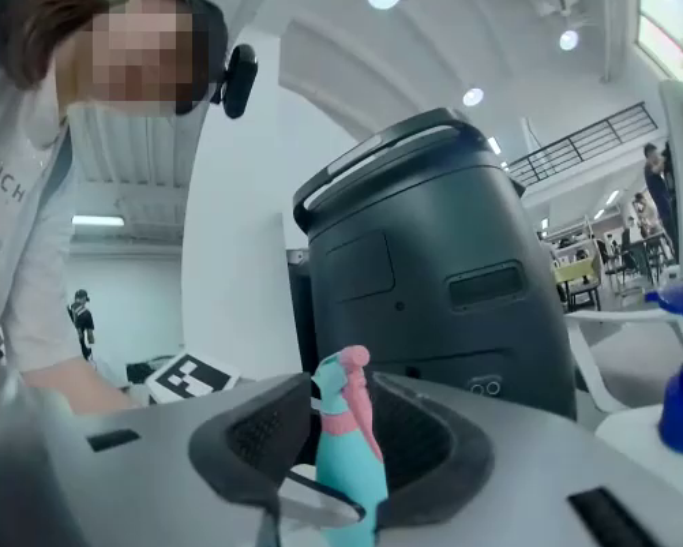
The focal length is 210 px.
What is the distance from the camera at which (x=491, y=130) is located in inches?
141.99

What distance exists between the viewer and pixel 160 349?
8.195 ft

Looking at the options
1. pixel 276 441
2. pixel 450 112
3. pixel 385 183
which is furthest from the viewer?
pixel 385 183

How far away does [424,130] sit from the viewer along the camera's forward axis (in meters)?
0.303

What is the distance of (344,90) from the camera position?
334.4cm

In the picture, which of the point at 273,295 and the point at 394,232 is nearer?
the point at 394,232

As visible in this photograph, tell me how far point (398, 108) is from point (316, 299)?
528.0cm

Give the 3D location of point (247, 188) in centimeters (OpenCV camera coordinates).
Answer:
(-24.2, -21.8, 48.1)

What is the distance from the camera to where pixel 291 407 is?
8.8 centimetres

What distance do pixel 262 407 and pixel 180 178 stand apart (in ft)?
9.801

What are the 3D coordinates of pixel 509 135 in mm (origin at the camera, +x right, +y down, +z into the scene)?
(3952, -3261, 3501)

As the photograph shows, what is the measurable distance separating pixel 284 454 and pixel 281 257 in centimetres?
45.4

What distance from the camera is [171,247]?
298.9 centimetres

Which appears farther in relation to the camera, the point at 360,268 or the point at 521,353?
the point at 360,268

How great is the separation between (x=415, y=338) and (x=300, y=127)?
2603mm

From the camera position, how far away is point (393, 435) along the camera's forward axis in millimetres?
84

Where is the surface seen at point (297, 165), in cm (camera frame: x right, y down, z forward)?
(-43.3, -107.2, 188.6)

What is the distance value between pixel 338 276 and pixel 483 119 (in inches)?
223.97

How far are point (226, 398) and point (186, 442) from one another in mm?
28

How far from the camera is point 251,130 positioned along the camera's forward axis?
1.740 feet

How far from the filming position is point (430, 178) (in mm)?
346

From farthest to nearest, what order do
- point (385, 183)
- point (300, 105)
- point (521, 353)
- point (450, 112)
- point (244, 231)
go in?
point (300, 105) → point (244, 231) → point (385, 183) → point (450, 112) → point (521, 353)
